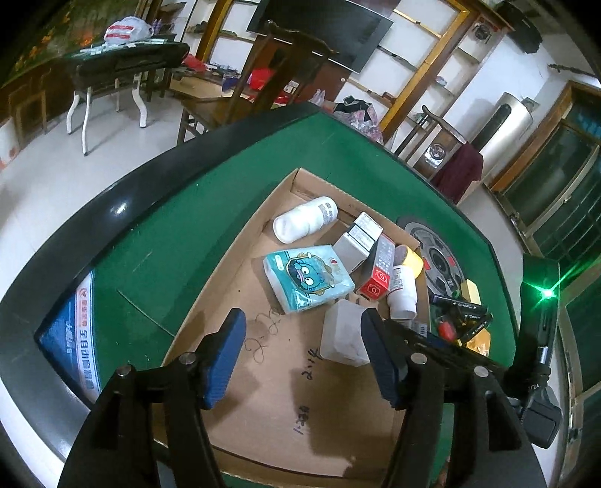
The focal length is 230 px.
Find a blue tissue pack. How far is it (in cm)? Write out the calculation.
Pixel: (305, 278)
Endpoints: (298, 248), (319, 305)
Apparent size = sqrt((319 - 298)^2 + (305 - 248)^2) = 61 px
Physical size ≈ 5.4 cm
Distance from the camera = focal length * physical size / apparent size = 230 * 5.4 / 61 = 20.4 cm
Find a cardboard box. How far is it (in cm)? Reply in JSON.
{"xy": [297, 419], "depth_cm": 13.6}
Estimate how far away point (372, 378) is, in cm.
18.1
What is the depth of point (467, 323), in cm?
27.7
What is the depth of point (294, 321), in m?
0.184
